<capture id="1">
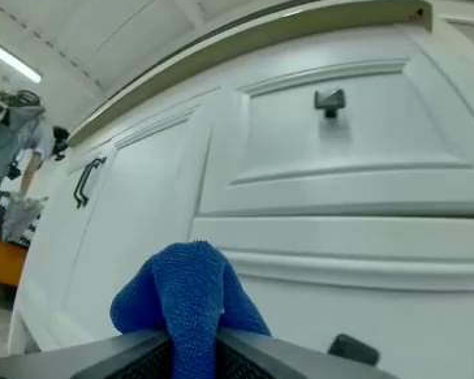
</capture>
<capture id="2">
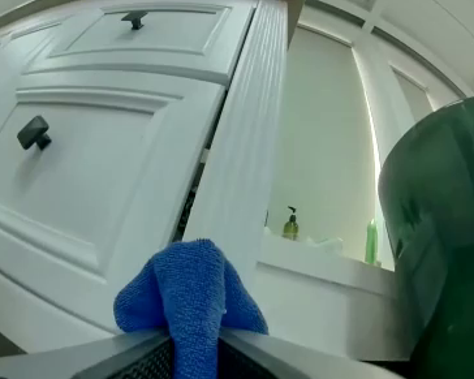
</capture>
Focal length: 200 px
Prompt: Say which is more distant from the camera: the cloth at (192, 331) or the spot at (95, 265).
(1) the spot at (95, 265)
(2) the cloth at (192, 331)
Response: (1)

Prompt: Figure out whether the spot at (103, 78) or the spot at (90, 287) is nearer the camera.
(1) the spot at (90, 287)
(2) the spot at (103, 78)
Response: (1)

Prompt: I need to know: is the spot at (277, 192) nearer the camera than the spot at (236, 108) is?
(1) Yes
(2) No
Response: (2)

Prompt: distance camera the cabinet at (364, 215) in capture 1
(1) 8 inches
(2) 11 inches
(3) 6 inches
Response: (3)

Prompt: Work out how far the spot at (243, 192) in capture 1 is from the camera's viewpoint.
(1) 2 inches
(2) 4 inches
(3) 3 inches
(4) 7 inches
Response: (4)

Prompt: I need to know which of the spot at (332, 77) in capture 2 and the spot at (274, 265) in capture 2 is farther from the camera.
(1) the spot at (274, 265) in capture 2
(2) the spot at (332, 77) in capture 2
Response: (2)

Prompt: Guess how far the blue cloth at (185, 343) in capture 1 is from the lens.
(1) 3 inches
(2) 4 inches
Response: (1)

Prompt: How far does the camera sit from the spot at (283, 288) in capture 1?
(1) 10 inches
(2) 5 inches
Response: (2)

